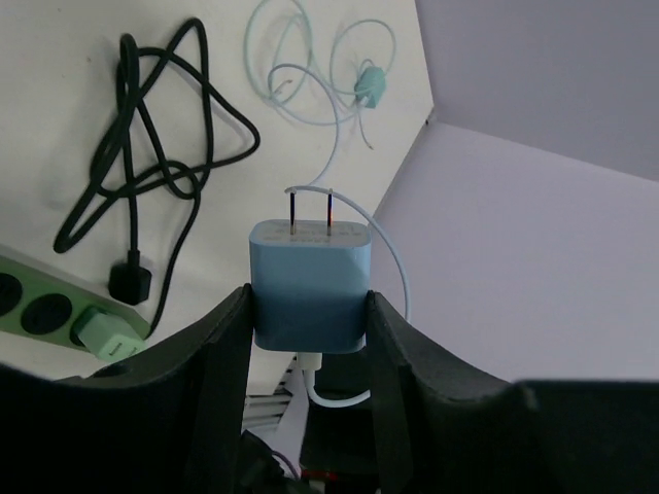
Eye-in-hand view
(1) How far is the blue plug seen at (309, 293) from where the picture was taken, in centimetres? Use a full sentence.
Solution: In this image, the depth of the blue plug seen at (309, 293) is roughly 13.6 centimetres.
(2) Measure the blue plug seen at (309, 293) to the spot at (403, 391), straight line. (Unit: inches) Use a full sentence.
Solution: From the blue plug seen at (309, 293) to the spot at (403, 391) it is 2.5 inches.
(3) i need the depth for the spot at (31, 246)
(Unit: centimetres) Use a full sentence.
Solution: From the viewpoint of this photo, the spot at (31, 246) is 32.1 centimetres away.
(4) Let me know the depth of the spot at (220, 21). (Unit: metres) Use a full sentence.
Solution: Relative to the camera, the spot at (220, 21) sits at a depth of 0.376 metres.
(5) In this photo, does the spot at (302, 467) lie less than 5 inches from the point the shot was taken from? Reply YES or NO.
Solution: NO.
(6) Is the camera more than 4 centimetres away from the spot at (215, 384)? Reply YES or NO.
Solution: YES.
